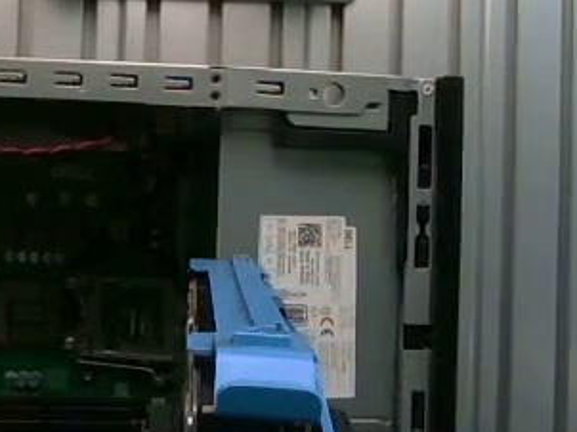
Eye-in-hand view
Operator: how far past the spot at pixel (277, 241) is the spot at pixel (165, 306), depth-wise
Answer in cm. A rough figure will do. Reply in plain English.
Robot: The camera's distance to the spot at pixel (165, 306) is greater than its distance to the spot at pixel (277, 241) by 12 centimeters.
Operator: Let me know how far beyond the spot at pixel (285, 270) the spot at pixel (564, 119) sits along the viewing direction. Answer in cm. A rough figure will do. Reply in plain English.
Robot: The spot at pixel (564, 119) sits deeper in the scene than the spot at pixel (285, 270), by 20 centimeters.
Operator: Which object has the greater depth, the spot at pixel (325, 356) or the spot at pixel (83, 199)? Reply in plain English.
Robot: Between the spot at pixel (83, 199) and the spot at pixel (325, 356), the one that lies farther from the camera is the spot at pixel (83, 199).
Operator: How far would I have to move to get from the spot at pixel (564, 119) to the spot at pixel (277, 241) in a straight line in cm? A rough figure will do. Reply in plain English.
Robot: The segment joining the spot at pixel (564, 119) and the spot at pixel (277, 241) has a length of 29 centimeters.
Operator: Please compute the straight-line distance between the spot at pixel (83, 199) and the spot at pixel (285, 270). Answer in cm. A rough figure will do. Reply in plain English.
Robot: From the spot at pixel (83, 199) to the spot at pixel (285, 270) it is 17 centimeters.
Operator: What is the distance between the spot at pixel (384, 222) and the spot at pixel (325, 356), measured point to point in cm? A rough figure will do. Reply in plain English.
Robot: The straight-line distance between the spot at pixel (384, 222) and the spot at pixel (325, 356) is 6 centimeters.
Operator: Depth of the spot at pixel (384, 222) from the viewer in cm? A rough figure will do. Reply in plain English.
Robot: The camera is separated from the spot at pixel (384, 222) by 34 centimeters.
